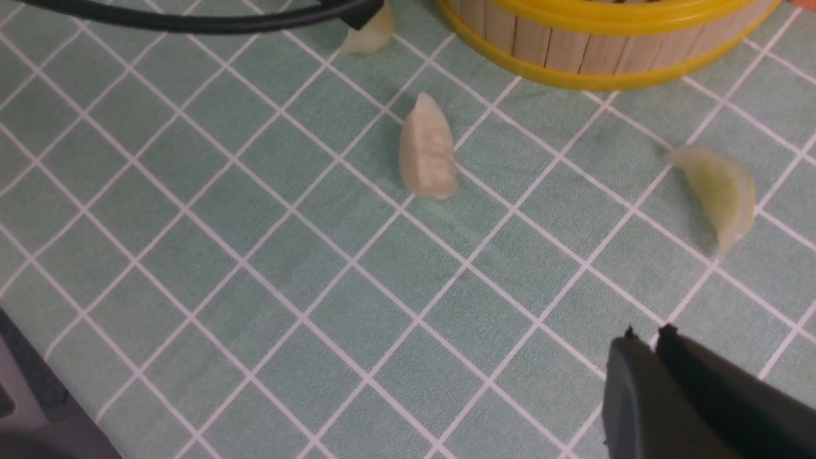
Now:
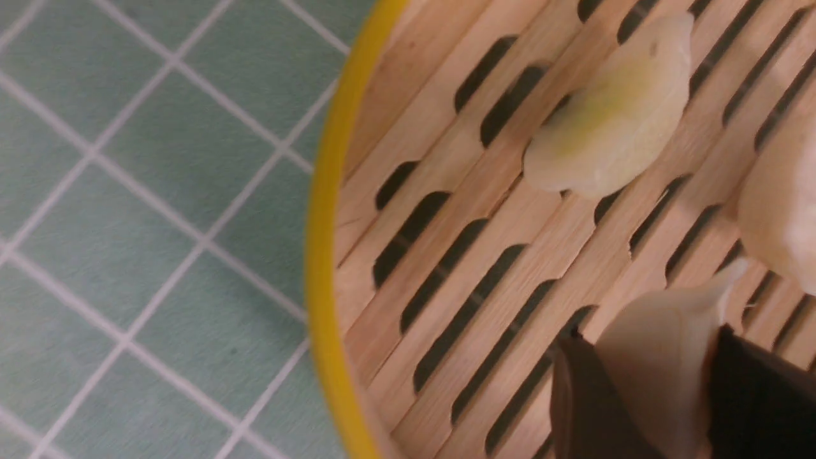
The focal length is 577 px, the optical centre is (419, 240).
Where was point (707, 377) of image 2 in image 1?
on the gripper
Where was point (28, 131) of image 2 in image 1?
out of view
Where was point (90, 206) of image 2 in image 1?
out of view
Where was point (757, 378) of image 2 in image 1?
on the gripper
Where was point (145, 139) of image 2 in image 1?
out of view
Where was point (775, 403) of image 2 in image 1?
on the gripper
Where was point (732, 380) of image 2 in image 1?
on the gripper
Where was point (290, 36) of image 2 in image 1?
out of view
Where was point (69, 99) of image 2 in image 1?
out of view
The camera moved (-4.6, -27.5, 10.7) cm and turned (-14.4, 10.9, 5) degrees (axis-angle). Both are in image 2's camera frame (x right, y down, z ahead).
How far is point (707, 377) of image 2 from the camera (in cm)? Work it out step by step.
Same point in image 1: it moves with the camera, so can't triangulate
Estimated depth ≈ 10.4 cm
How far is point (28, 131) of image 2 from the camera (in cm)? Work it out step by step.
Same point in image 1: out of view, so can't triangulate
Estimated depth ≈ 18.3 cm
